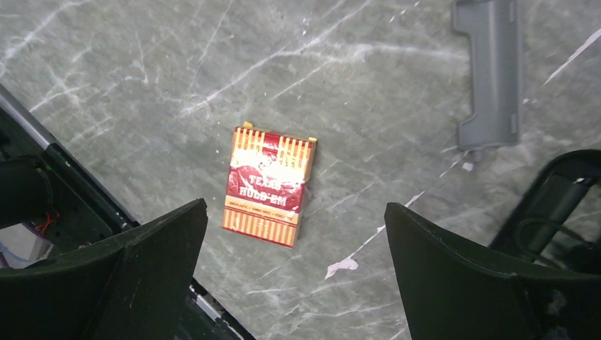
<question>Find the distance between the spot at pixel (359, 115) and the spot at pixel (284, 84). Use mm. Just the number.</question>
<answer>67</answer>
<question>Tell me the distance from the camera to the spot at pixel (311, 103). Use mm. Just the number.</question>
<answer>252</answer>
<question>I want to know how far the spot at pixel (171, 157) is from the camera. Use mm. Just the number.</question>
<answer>289</answer>
